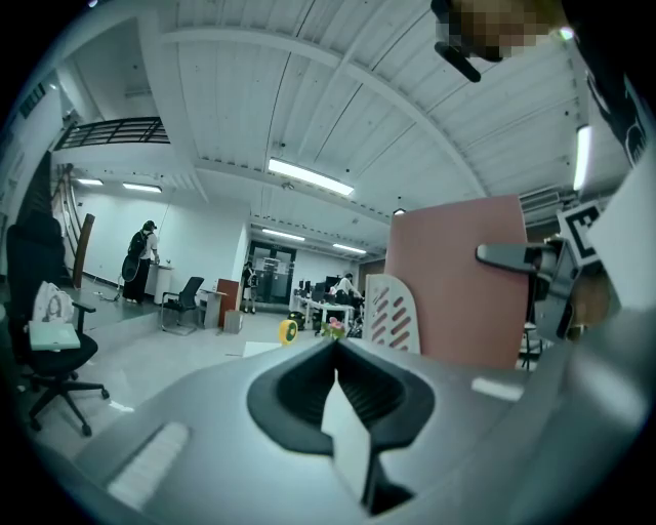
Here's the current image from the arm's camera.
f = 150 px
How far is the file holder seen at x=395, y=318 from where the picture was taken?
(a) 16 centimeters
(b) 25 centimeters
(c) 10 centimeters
b
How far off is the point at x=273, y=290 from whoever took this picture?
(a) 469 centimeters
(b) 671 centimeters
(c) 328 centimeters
a
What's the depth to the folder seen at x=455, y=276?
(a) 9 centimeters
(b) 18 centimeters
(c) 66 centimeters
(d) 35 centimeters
b
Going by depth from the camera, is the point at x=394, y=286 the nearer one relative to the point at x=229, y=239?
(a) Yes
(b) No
a
